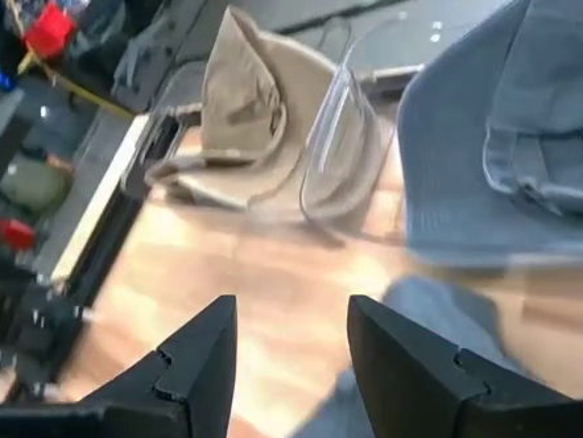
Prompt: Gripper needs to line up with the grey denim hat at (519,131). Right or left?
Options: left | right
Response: right

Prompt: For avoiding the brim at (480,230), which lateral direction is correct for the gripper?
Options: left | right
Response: left

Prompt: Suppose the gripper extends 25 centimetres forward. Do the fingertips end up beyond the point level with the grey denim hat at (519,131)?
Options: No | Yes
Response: Yes

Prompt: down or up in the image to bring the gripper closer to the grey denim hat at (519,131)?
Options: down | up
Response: up

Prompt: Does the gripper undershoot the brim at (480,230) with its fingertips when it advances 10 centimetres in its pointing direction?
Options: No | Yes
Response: Yes

